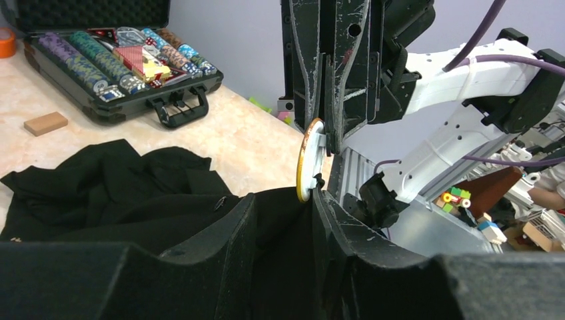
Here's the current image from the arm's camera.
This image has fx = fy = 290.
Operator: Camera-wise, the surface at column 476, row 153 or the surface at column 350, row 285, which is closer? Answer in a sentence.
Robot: Looking at the surface at column 476, row 153 and the surface at column 350, row 285, the camera sits closer to the surface at column 350, row 285.
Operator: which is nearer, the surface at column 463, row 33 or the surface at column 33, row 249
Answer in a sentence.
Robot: Comparing the surface at column 463, row 33 and the surface at column 33, row 249, the smaller distance from the camera belongs to the surface at column 33, row 249.
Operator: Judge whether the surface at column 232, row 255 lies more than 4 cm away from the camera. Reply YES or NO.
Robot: YES.
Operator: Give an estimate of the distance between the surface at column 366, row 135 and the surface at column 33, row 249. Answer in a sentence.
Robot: A string stretched from the surface at column 366, row 135 to the surface at column 33, row 249 would measure 87.5 cm.
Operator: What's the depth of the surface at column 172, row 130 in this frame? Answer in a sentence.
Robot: From where the picture was taken, the surface at column 172, row 130 is about 59.0 cm away.
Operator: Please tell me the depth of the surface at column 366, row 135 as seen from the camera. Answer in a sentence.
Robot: As far as I can tell, the surface at column 366, row 135 is 86.3 cm from the camera.
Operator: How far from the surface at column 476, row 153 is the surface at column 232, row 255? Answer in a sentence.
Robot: The segment joining the surface at column 232, row 255 and the surface at column 476, row 153 has a length of 77.5 cm.
